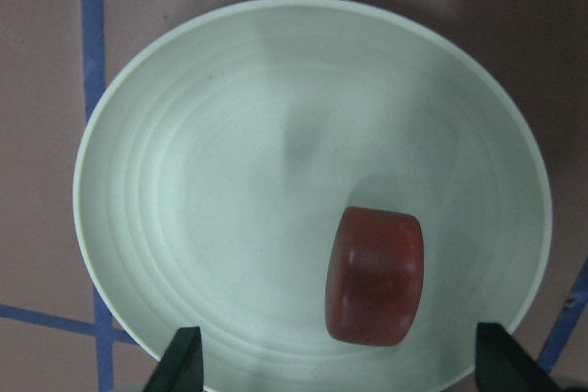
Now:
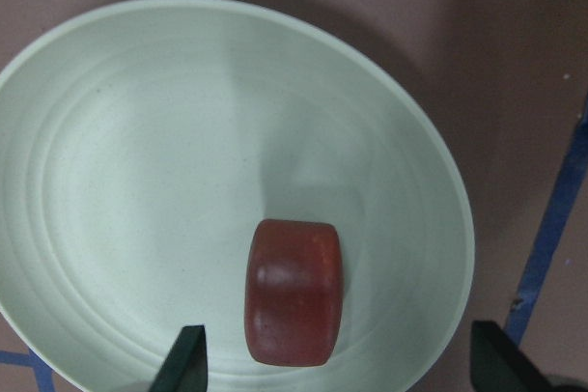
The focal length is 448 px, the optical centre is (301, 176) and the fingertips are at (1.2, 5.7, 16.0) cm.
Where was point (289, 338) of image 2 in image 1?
[372, 318]
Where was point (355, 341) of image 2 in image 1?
[415, 328]
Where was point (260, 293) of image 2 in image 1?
[350, 275]
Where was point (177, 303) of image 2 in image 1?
[250, 282]
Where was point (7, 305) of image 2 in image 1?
[97, 272]
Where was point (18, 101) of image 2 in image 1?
[143, 81]
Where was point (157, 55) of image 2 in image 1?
[272, 48]
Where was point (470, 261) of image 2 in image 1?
[544, 258]
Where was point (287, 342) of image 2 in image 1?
[370, 322]
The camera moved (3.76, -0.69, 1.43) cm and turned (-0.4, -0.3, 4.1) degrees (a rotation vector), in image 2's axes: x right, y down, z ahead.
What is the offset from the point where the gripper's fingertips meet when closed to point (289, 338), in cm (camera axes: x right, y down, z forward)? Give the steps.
Same point in image 1: (372, 318)
Lens distortion: small
Without the rotation = (372, 318) rotated by (0.4, 0.3, -4.1) degrees = (384, 309)
Parallax in x = 384 - 289 = 95 px
Pixels from centre = 384 - 301 = 83 px
Depth = (focal length × move right - pixels from centre × move ahead) / parallax = (448 × 3.76 - 83 × 1.43) / 95 = (1684.48 - 118.69) / 95 = 1565.79 / 95 = 16.5 cm
Right of the camera = (x - centre x) × depth / focal length = (289 - 301) × 16.5 / 448 = -0.4 cm
Down from the camera = (y - centre y) × depth / focal length = (338 - 176) × 16.5 / 448 = 6.0 cm
Offset = (right, down, depth) - fingertips = (-0.4, 6.0, 16.5) - (1.2, 5.7, 16.0) = (-1.6, 0.3, 0.5) cm
Between the fingers? yes
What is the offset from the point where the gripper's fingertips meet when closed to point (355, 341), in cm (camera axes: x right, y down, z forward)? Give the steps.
Same point in image 1: (415, 328)
Lens distortion: small
Without the rotation = (415, 328) rotated by (0.4, 0.3, -4.1) degrees = (428, 316)
Parallax in x = 428 - 355 = 73 px
Pixels from centre = 428 - 301 = 127 px
Depth = (focal length × move right - pixels from centre × move ahead) / parallax = (448 × 3.76 - 127 × 1.43) / 73 = (1684.48 - 181.61) / 73 = 1502.87 / 73 = 20.6 cm
Right of the camera = (x - centre x) × depth / focal length = (355 - 301) × 20.6 / 448 = 2.5 cm
Down from the camera = (y - centre y) × depth / focal length = (341 - 176) × 20.6 / 448 = 7.6 cm
Offset = (right, down, depth) - fingertips = (2.5, 7.6, 20.6) - (1.2, 5.7, 16.0) = (1.3, 1.9, 4.6) cm
Between the fingers? no
